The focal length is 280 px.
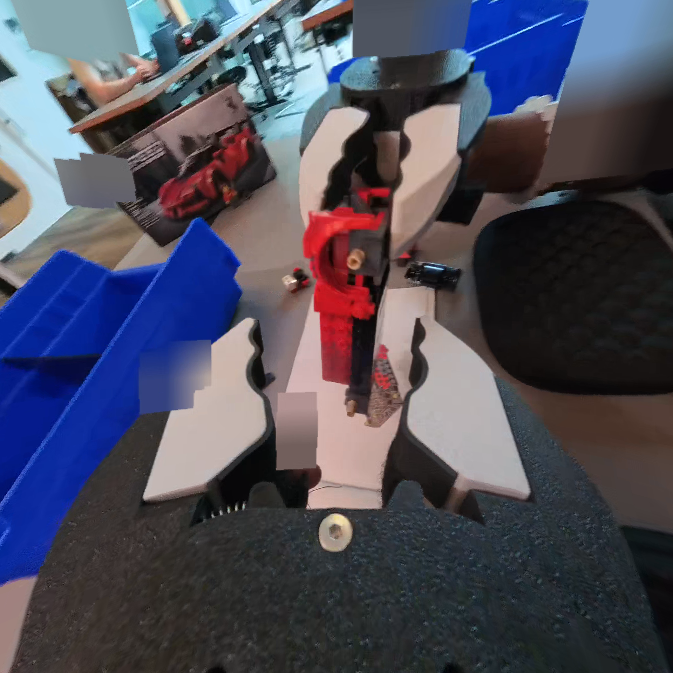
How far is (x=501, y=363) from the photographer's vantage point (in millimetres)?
208

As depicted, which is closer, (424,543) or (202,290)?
(424,543)

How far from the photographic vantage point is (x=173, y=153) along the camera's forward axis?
1.491ft

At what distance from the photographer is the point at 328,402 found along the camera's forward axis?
0.779ft

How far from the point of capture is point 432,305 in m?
0.26

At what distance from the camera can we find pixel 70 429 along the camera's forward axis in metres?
0.17

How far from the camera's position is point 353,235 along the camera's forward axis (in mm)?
109

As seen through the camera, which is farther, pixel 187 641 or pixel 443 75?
pixel 443 75

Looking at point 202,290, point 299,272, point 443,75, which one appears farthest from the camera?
point 299,272

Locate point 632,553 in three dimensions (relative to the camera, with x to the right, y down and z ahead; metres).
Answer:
(0.134, 0.099, 0.128)

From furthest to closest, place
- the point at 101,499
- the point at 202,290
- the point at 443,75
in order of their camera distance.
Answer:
the point at 202,290 > the point at 443,75 > the point at 101,499

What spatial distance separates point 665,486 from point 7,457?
524 millimetres

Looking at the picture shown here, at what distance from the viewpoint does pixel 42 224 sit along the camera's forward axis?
3.54m

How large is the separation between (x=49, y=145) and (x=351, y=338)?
5.53 meters

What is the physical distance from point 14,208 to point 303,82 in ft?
14.83

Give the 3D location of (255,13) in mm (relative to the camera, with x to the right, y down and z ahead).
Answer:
(-772, -3088, 2699)

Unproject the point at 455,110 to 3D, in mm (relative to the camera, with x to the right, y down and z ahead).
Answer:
(59, -112, 140)

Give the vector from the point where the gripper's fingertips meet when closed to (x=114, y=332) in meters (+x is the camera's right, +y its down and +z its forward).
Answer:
(-0.299, 0.004, 0.236)

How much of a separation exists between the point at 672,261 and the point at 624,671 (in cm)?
26.5

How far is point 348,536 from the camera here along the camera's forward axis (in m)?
0.05

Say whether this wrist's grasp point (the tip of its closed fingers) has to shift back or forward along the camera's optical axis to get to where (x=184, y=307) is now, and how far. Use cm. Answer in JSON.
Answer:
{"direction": "forward", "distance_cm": 11.7}

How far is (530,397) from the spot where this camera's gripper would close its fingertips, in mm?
150

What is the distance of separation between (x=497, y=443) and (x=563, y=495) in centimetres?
1.4

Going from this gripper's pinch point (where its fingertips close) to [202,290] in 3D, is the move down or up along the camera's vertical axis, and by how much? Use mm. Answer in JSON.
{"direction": "up", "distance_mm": 38}

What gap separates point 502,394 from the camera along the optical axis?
0.08m

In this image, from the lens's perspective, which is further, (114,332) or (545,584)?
(114,332)

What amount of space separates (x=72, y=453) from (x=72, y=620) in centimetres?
18.3
